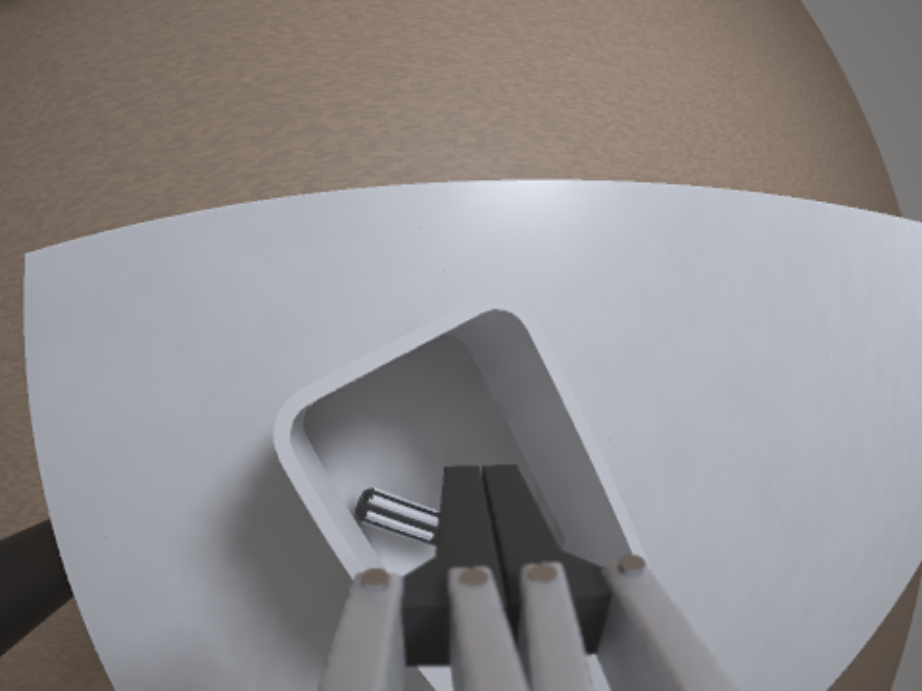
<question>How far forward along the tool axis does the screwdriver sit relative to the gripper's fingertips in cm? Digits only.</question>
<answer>11.5</answer>
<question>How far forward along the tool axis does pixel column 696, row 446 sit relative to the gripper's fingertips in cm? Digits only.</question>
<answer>20.1</answer>
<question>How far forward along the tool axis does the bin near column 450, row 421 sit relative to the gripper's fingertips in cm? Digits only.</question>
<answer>15.7</answer>
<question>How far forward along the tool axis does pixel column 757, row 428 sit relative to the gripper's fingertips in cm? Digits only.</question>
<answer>22.4</answer>
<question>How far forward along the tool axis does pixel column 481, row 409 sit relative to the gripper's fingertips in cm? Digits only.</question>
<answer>16.4</answer>
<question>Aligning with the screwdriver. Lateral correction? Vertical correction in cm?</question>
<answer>left by 3.4, then down by 7.6</answer>
